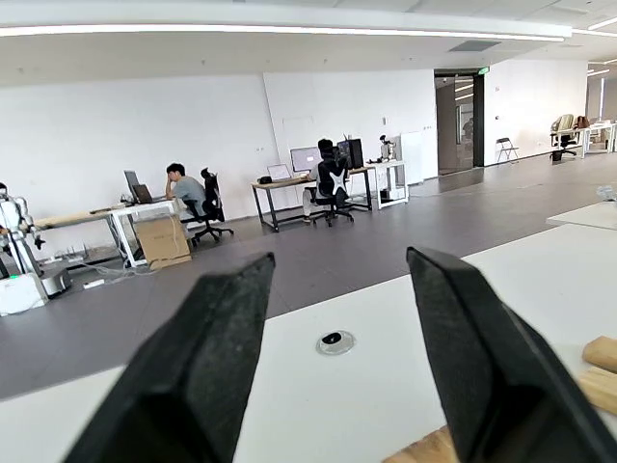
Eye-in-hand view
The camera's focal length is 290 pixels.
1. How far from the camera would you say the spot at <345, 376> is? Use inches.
13.3 in.
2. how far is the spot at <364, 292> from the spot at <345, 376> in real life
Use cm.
19.9 cm.
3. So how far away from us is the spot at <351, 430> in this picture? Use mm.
272 mm.
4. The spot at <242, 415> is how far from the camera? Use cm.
7.3 cm.
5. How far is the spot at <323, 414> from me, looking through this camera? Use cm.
29.3 cm.
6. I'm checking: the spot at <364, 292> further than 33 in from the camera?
Nope.
